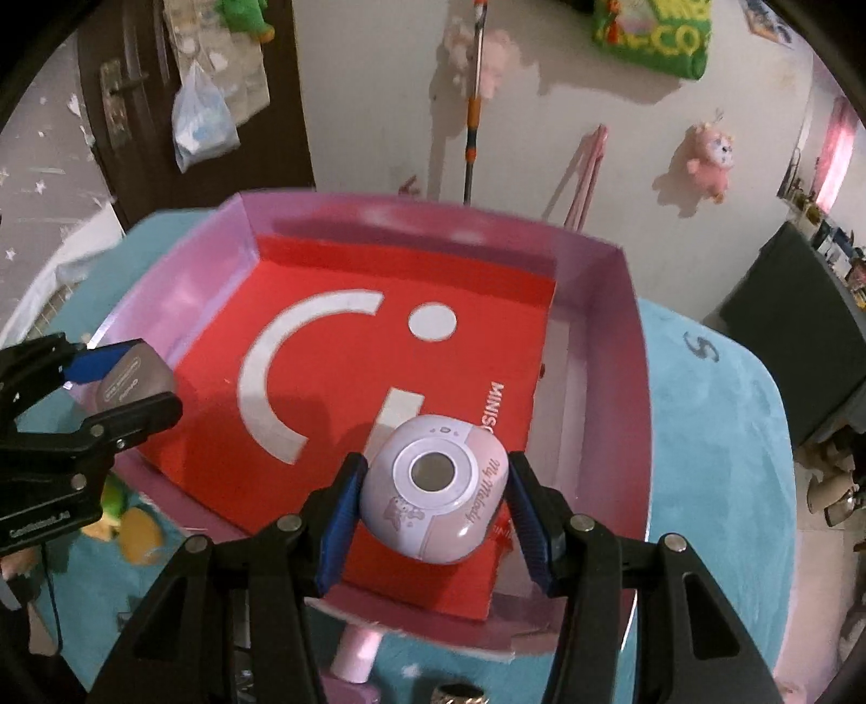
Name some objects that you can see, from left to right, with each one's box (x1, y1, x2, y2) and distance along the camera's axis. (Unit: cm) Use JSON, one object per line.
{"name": "pink box", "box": [91, 191, 652, 655], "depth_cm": 17.0}
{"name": "red paper bag", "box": [145, 237, 553, 619], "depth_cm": 20.3}

